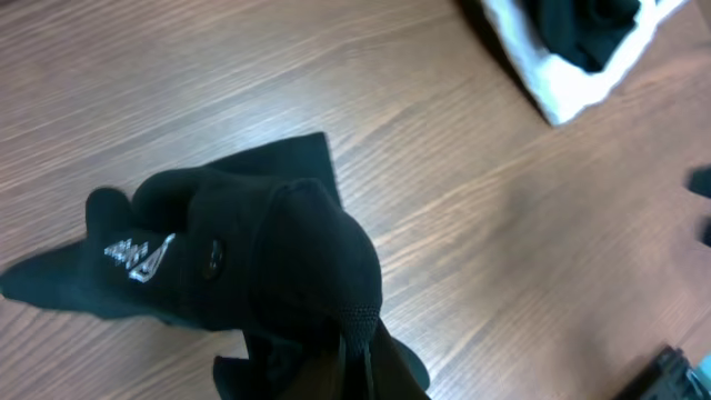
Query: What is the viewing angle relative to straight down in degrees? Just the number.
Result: 17
